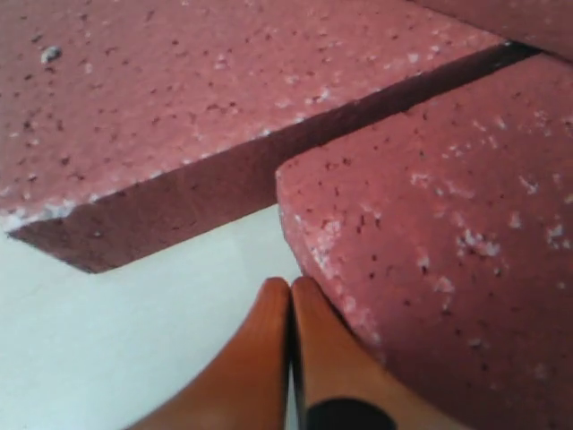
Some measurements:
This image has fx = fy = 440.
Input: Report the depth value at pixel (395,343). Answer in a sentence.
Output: By my estimate, pixel (395,343) is 87 mm from the camera.
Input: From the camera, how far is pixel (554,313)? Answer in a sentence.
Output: From where the picture was taken, pixel (554,313) is about 88 mm away.
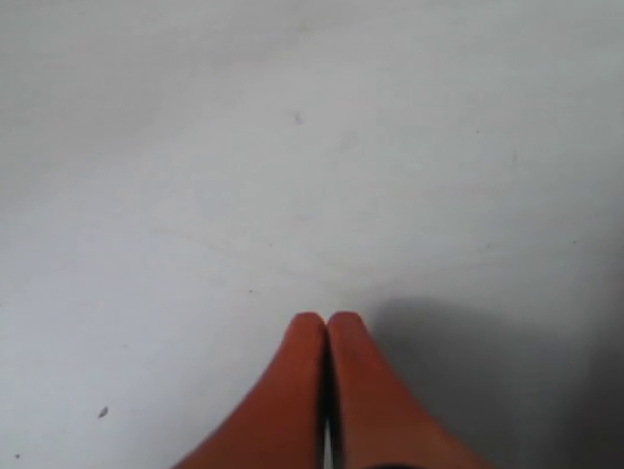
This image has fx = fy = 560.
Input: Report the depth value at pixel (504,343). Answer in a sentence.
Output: By my estimate, pixel (504,343) is 146 mm from the camera.
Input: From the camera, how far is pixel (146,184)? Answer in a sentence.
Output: From where the picture was taken, pixel (146,184) is about 157 mm away.
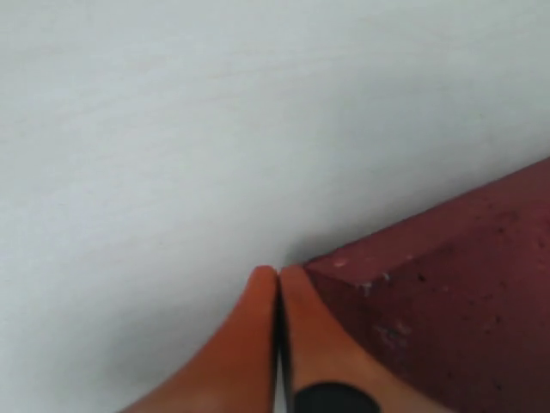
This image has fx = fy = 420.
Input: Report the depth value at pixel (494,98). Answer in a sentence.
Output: By my estimate, pixel (494,98) is 182 mm from the camera.
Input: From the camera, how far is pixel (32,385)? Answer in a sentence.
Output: From where the picture was taken, pixel (32,385) is about 128 mm away.
